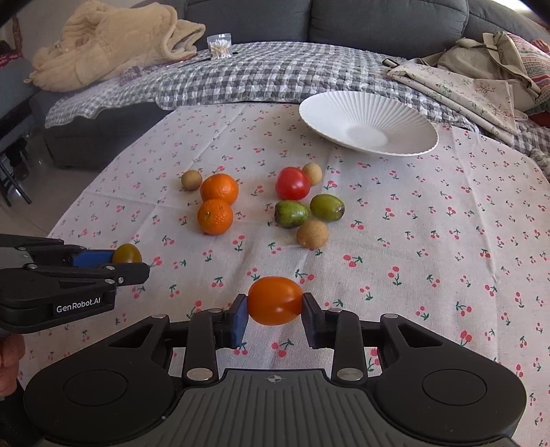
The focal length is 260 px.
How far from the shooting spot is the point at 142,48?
0.790m

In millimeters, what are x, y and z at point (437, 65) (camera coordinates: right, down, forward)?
(521, -556, 562)

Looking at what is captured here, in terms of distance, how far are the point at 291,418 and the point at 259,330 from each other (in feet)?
0.519

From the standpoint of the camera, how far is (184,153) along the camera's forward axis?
1.249 ft

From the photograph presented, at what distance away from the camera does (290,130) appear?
1.282 feet

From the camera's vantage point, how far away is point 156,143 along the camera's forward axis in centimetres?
41.6

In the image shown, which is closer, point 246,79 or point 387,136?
point 387,136

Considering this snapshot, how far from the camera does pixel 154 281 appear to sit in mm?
235

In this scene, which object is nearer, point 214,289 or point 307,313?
point 307,313

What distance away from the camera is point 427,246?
9.02 inches

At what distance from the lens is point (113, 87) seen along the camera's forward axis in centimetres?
73.1

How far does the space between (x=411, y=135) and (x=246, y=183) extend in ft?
0.860

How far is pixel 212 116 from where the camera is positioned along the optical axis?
463mm

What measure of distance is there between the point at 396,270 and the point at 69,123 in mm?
1193

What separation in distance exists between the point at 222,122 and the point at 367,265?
375 millimetres

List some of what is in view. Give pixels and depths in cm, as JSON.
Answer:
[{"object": "red tomato", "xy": [292, 183], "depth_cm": 27.1}, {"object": "small tan round fruit", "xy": [191, 180], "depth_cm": 30.8}, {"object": "orange tomato", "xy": [275, 305], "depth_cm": 13.3}, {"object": "white ribbed ceramic plate", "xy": [406, 116], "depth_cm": 35.8}, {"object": "white cherry-print tablecloth", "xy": [429, 240], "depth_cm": 23.3}]

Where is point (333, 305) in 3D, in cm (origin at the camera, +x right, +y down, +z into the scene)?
(4.7, 5.5, 20.1)

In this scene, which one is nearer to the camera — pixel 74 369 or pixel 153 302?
pixel 74 369
